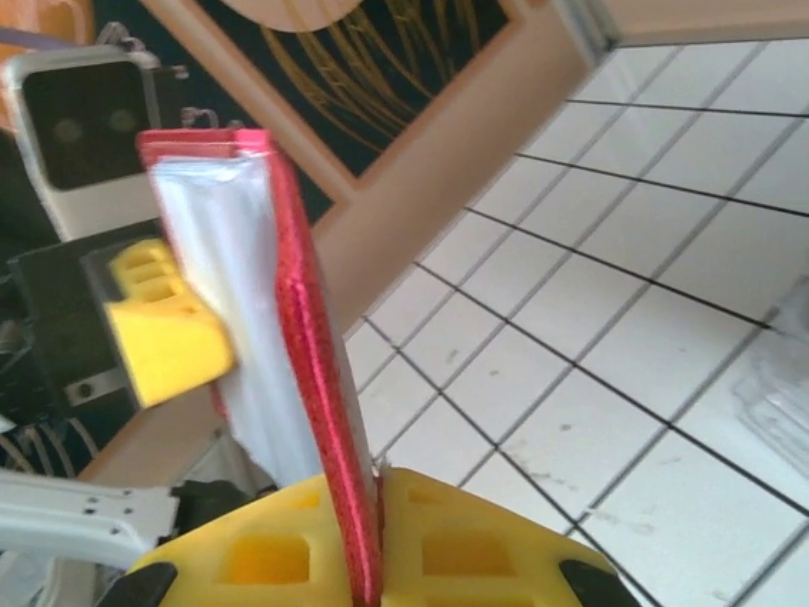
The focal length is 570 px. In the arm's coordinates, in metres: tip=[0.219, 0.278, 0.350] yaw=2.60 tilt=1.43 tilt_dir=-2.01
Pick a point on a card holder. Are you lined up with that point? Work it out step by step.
Card holder: pixel (309, 360)
Going straight down, the gripper lands: below the picture
Error right in the picture ≈ 0.020 m
Error up in the picture ≈ -0.010 m, ignoring height (the point only appears above the landing spot because of the viewpoint)
Picture right, in the arm's axes = (cos(yaw), sin(yaw)) = (cos(2.60), sin(2.60)) = (-0.857, 0.516)
Picture up, in the arm's axes = (-sin(yaw), cos(yaw)) = (-0.516, -0.857)
Move = error right × picture right + error up × picture up = 0.020 × (-0.857, 0.516) + (-0.010) × (-0.516, -0.857) = (-0.012, 0.019) m
Goal = tip + move = (0.219, 0.278) + (-0.012, 0.019) = (0.207, 0.297) m
Distance to move = √((-0.012)² + 0.019²) = 0.022 m
Lined up (within 0.02 m)? 0.022 ≥ 0.02, so no
